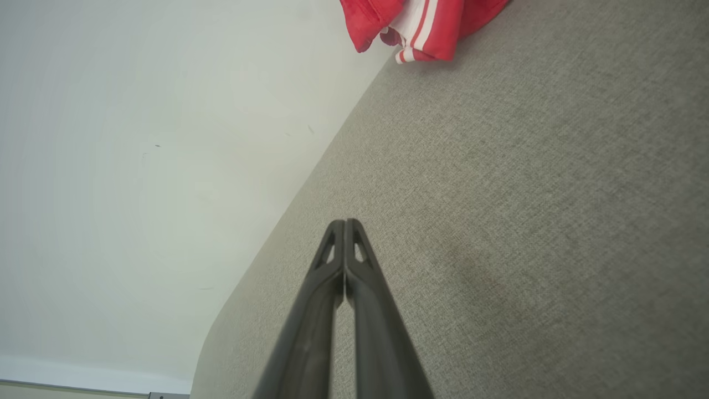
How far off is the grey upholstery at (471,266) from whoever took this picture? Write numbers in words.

fifteen centimetres

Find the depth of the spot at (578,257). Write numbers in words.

eleven centimetres

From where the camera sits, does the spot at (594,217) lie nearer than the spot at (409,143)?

yes

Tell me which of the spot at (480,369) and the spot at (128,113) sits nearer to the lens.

the spot at (480,369)

